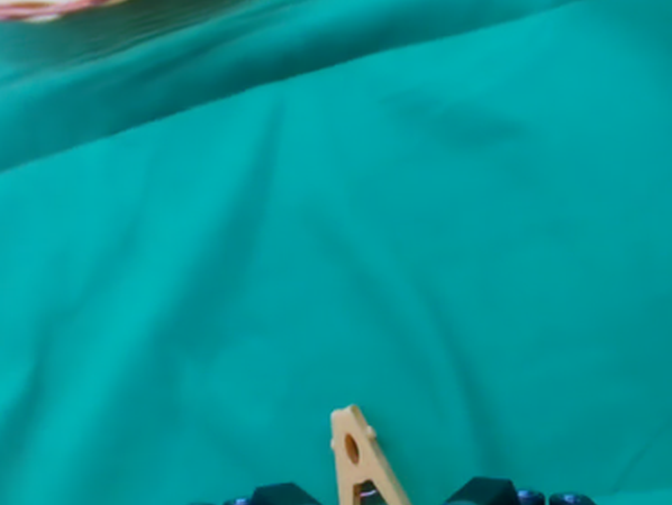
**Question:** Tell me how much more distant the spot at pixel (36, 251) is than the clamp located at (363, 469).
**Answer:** 55 millimeters

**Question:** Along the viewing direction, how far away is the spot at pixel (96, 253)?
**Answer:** 345 millimeters

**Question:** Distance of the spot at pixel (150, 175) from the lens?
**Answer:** 342 millimeters

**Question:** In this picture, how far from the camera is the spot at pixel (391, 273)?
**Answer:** 311 millimeters

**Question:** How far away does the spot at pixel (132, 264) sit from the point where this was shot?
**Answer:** 341 millimeters

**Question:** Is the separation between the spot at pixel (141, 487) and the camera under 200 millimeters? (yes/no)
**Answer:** no

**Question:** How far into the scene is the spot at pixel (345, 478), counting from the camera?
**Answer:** 301 millimeters

